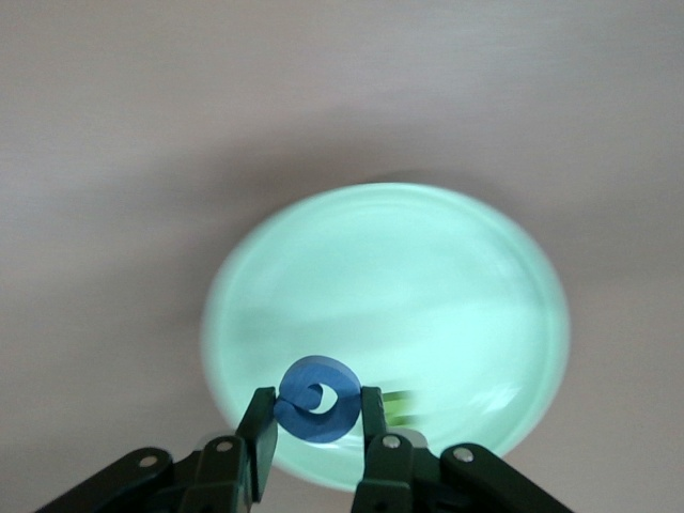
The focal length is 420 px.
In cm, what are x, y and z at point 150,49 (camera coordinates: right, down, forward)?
(-10.1, -10.8, 21.2)

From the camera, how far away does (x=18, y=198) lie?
0.238 m

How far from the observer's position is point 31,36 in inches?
8.35

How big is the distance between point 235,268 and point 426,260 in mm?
107

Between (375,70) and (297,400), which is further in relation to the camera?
(375,70)

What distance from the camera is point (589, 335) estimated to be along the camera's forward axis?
0.254 metres

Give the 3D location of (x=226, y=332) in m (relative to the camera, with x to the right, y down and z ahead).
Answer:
(-0.067, 0.042, 0.234)

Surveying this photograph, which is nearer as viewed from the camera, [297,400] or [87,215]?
[297,400]

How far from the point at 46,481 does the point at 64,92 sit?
0.278 m

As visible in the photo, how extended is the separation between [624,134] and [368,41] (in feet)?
0.472

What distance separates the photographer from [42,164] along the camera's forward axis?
231 mm

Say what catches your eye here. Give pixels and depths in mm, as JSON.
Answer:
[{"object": "round blue letter", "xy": [317, 399], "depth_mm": 152}]

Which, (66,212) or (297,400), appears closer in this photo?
(297,400)

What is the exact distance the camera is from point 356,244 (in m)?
0.236

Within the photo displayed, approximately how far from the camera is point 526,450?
282mm

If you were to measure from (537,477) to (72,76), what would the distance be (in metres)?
0.383

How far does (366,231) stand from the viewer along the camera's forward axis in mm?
233

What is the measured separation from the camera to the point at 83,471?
300 mm
